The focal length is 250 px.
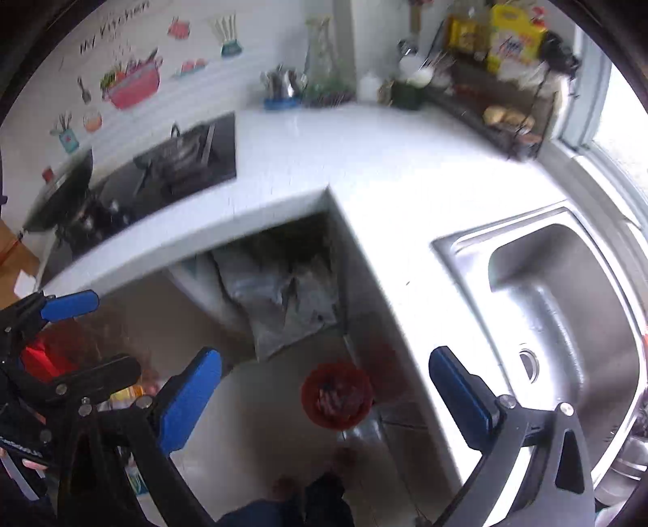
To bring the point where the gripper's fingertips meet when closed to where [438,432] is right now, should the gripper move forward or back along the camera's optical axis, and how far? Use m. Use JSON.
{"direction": "forward", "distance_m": 0.055}

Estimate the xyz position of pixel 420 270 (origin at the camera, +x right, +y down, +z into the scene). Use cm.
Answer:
(10.8, -0.6, 27.0)

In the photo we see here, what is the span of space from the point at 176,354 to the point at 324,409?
59.3cm

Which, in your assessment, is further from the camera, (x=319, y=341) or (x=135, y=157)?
(x=319, y=341)

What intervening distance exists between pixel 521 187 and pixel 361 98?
18.59 inches

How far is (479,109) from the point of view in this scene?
1.420 feet

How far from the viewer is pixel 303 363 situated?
3.273 ft

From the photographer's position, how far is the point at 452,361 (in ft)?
0.28

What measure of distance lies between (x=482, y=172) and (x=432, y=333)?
13.69 inches

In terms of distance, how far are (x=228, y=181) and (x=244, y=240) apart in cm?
28.2

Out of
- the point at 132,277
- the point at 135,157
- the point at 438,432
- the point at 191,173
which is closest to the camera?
the point at 438,432

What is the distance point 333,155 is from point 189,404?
0.44 m

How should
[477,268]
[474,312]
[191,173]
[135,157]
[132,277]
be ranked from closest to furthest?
1. [474,312]
2. [477,268]
3. [132,277]
4. [191,173]
5. [135,157]

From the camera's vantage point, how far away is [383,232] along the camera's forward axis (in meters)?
0.30

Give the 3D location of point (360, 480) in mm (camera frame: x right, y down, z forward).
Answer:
(132, 794, 712)

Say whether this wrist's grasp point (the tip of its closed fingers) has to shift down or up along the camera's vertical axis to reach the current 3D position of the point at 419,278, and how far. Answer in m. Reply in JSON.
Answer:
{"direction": "up", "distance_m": 0.034}

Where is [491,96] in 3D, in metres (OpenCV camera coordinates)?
(0.455, -0.497, 0.430)

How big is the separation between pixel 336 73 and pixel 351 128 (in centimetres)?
30.3

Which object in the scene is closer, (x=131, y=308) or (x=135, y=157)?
(x=131, y=308)

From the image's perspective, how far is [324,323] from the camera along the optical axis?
0.94 meters

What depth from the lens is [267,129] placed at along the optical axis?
509 mm

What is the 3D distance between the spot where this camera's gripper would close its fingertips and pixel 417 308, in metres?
0.15

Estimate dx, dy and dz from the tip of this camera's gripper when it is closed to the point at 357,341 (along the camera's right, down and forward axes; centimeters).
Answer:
(9.6, 16.3, 61.0)

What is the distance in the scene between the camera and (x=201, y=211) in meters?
0.36

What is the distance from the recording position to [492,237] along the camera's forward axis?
290mm

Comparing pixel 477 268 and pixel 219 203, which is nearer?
pixel 477 268

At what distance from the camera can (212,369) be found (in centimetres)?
9.7
